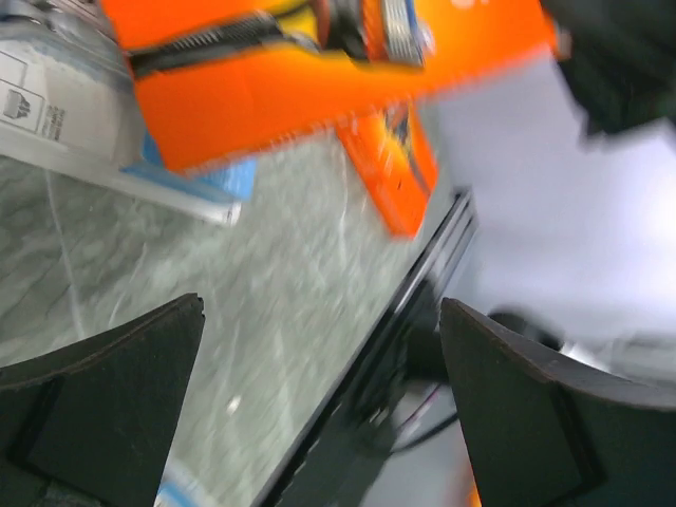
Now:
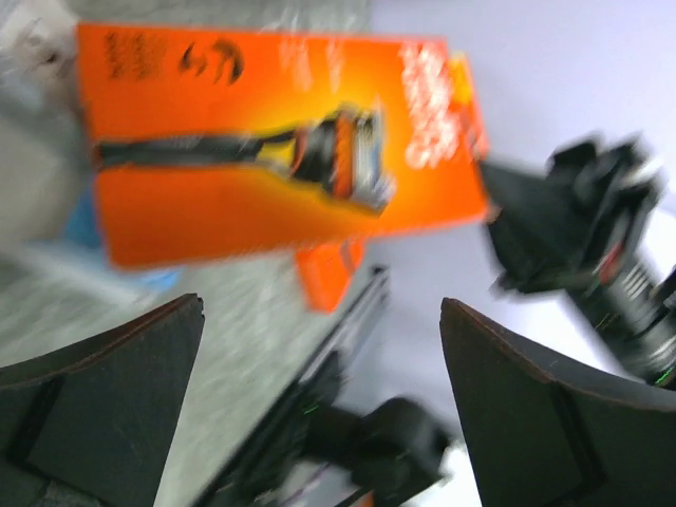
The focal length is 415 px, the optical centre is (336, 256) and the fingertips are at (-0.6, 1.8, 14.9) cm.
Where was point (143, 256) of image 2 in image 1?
[193, 158]
